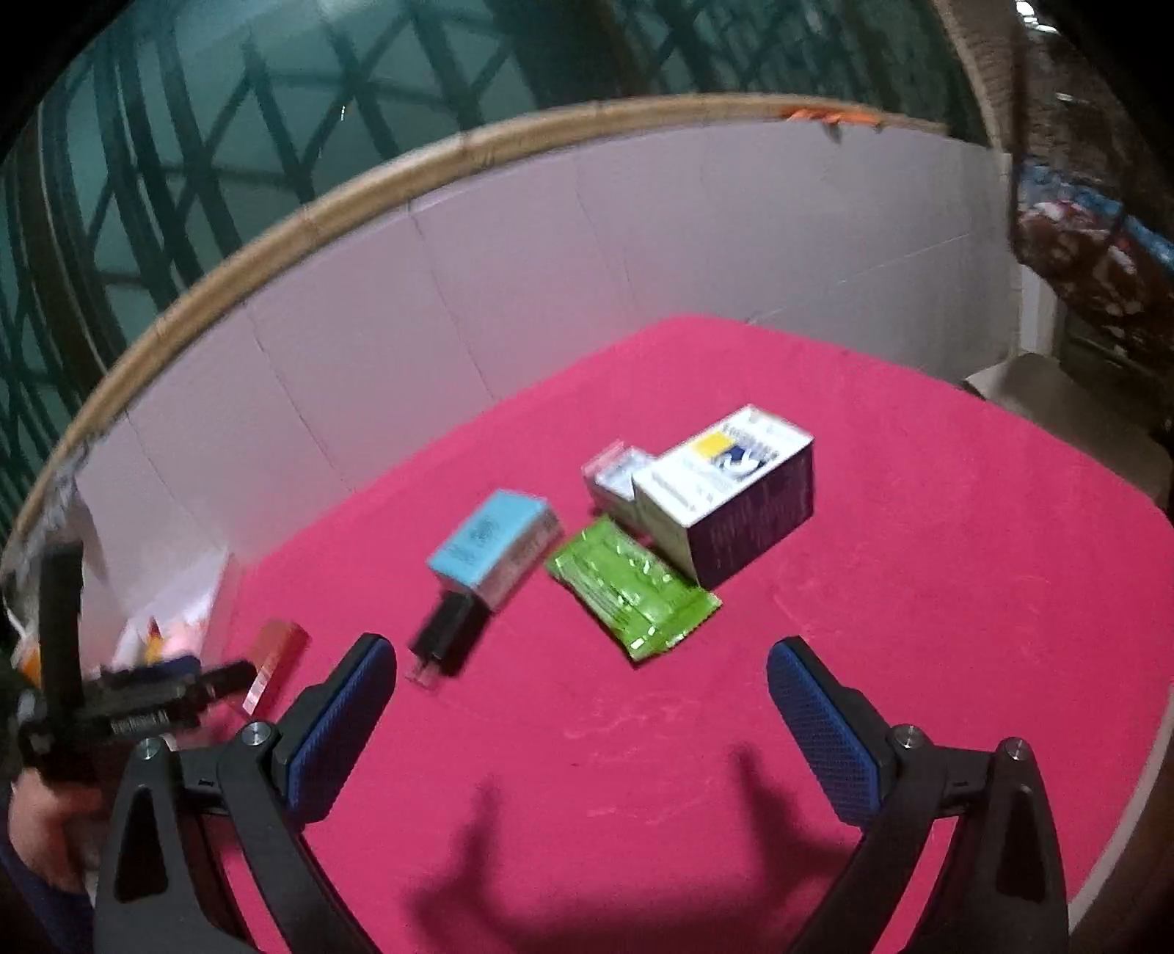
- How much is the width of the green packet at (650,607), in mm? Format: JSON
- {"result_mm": 43}
